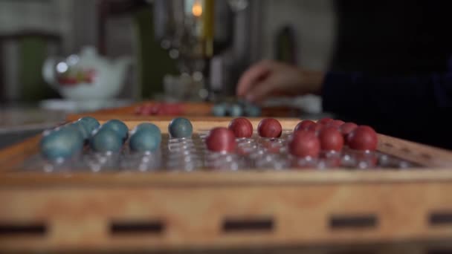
Input: Camera-wise, the white teapot at <86, 76> or pixel <366, 191>, which is closer?
Output: Pixel <366, 191> is closest.
Input: Camera-wise, pixel <244, 126> or pixel <276, 73>, which is closer?
Output: Pixel <244, 126> is closest.
Input: Work out how far the white teapot at <86, 76> is from pixel <276, 73>. No need to be exact.
Output: I'd say 49 cm.
